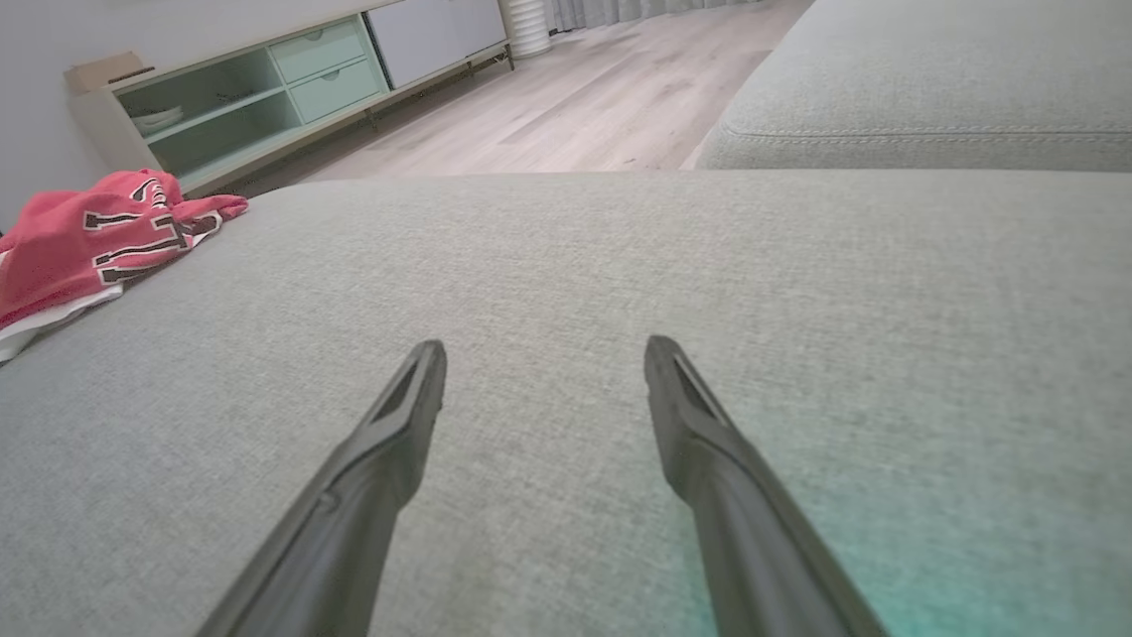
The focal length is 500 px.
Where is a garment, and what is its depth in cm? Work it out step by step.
Position in the image: (64, 248)
Opposite edges: (22, 210), (83, 312)
Span in the image = √((83 − 22)² + (312 − 210)²) = 119 px
Actual span ≈ 7.4 cm
Distance = focal length × actual span / span in the image = 500 × 7.4 / 119 = 31.1 cm
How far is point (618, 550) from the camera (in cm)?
9.7
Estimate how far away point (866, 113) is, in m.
0.357
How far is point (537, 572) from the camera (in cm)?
9.7
